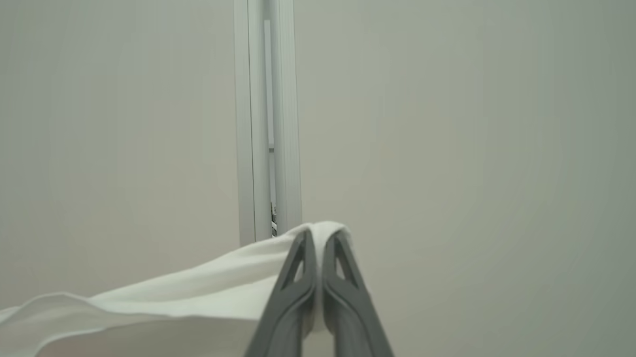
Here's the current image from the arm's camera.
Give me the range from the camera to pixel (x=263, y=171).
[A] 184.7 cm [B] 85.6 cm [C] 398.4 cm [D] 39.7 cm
D

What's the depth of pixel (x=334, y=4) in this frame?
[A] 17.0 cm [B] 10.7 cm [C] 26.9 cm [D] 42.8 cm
D

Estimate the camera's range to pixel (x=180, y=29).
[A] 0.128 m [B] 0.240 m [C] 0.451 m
C

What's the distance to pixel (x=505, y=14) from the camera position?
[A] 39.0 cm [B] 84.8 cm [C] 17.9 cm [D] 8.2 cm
A

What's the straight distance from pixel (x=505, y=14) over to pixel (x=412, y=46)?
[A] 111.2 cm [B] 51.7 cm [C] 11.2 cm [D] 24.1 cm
C

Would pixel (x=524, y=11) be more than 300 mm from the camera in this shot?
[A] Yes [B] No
A

